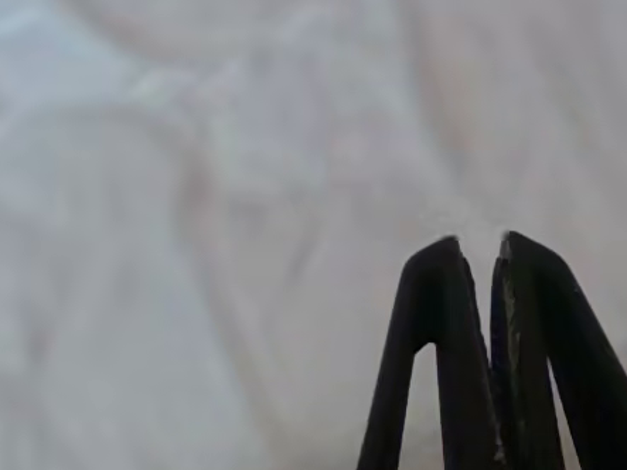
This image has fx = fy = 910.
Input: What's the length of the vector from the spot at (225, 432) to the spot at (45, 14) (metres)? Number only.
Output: 0.367
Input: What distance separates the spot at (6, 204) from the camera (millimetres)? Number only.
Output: 685
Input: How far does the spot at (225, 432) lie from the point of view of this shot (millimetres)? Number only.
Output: 566
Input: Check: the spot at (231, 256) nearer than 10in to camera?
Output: No.
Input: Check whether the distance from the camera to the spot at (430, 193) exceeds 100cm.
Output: No.
